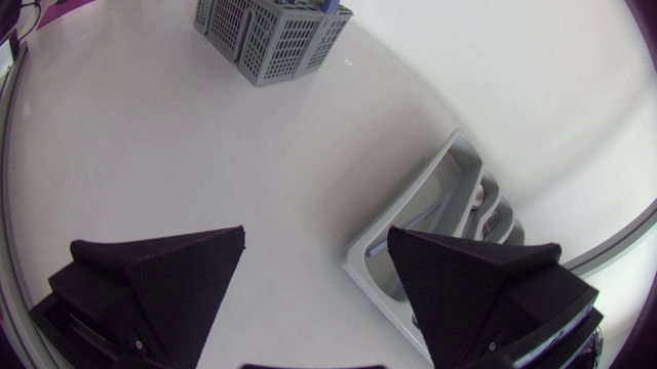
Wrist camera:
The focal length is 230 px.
what depth is point (207, 49) at
Use inches. Number only. 11.7
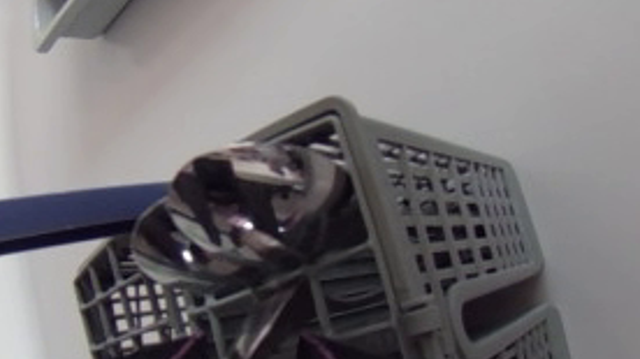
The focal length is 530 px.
what depth is point (446, 311) at
Use inches. Number only. 4.7
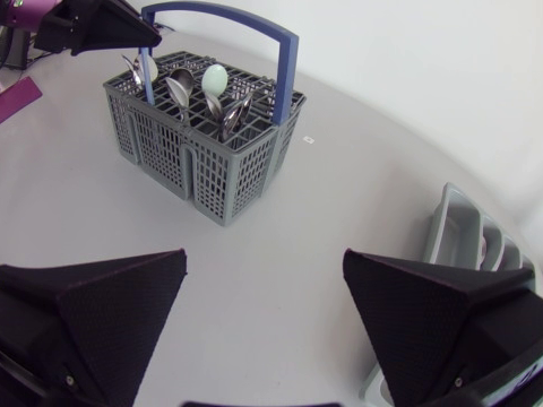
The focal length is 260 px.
what depth is point (343, 26) at
Use inches. Number only. 19.8
